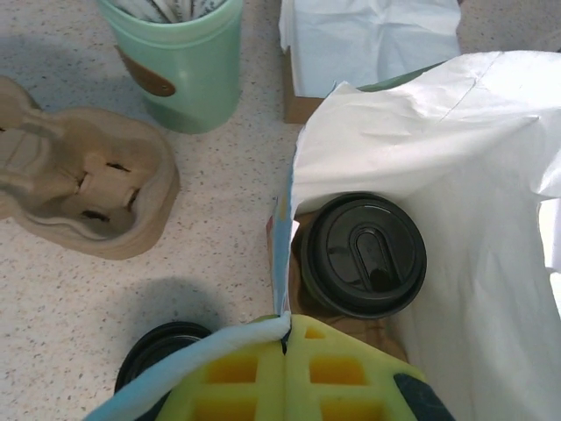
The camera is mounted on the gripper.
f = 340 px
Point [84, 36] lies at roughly three hundred seventy-one millimetres from the camera.
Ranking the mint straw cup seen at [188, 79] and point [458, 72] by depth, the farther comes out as the mint straw cup seen at [188, 79].
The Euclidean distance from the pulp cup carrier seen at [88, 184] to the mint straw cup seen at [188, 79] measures one hundred twenty-two millimetres.
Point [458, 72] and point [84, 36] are three hundred ninety-eight millimetres apart.
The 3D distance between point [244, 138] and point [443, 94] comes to two hundred fifty-six millimetres.
